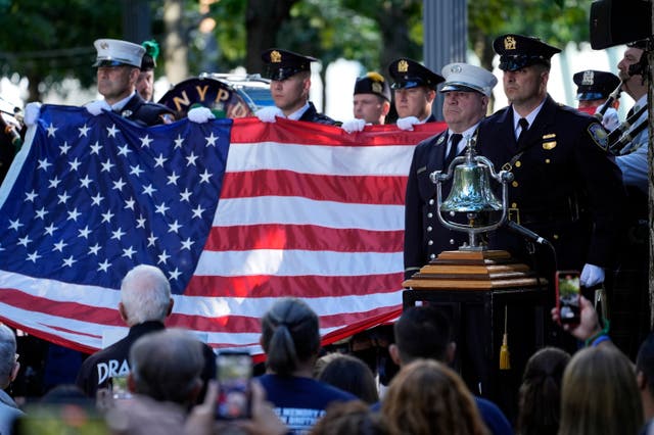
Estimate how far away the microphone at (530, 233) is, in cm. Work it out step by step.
Edge pixels: (507, 222), (548, 244)
True size parallel to the image plane ≈ 25.8 cm
Apparent size = √((548 − 507)² + (244 − 222)²) = 47 px
Focal length ≈ 2910 px
Distance = focal length × true size ÷ apparent size = 2910 × 25.8 ÷ 47 = 1597.4 cm
